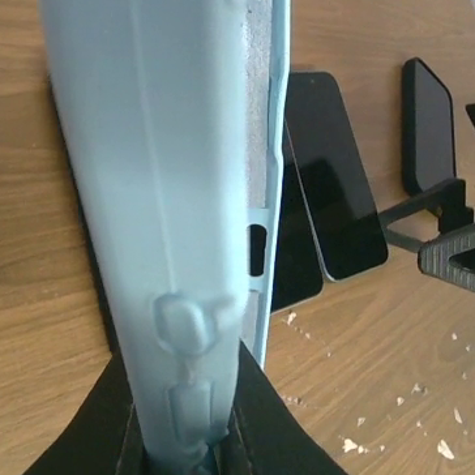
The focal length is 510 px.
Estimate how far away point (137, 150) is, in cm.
4.5
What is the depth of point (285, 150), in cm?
33.0
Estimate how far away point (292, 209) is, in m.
0.321
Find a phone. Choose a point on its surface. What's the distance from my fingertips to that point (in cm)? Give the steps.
Where the fingertips would meet: at (184, 362), depth ≈ 9.5 cm
Phone: at (349, 235), depth ≈ 35.3 cm
Forward = object depth - fingertip depth = 35.3 - 9.5 = 25.8 cm
Right of the fingertips ≈ 11.5 cm
Down from the fingertips ≈ 0.5 cm
Total distance = sqrt(forward^2 + right^2 + down^2) = sqrt(25.8^2 + 11.5^2 + 0.5^2) = 28.3 cm
